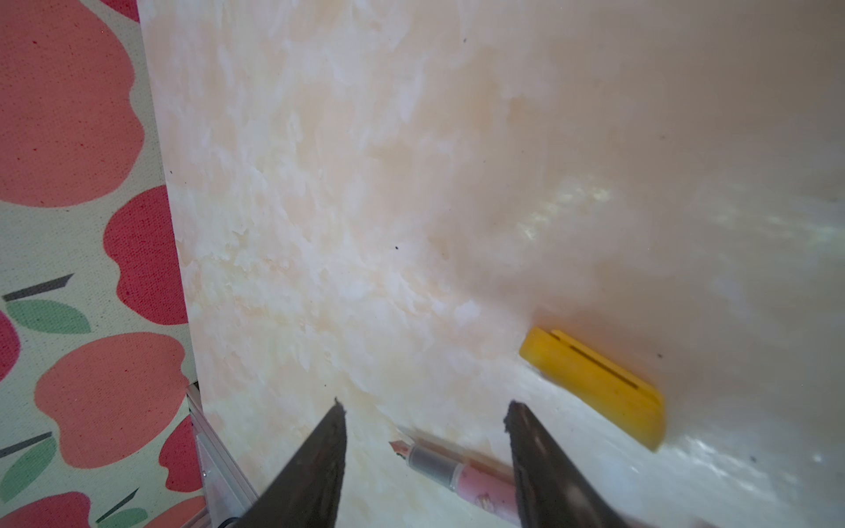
Prompt: If the yellow cap near (x=626, y=400) is dragged toward the pink pen near (x=476, y=486), which side of the yellow cap near (x=626, y=400) trails, left or right?
Response: Right

Prompt: For a grab at the centre of this view, which way would the grab be too far relative to the yellow cap near (x=626, y=400), left or right?
Response: Left

